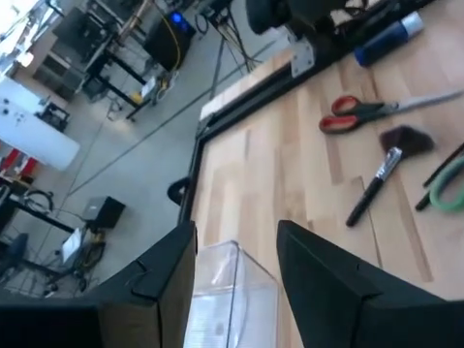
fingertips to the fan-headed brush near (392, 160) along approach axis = 27.7 centimeters
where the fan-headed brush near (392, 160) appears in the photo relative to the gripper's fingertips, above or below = above
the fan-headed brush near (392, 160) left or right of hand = right
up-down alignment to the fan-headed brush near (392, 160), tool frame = down 5.7 centimeters
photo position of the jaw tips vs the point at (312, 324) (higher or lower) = higher
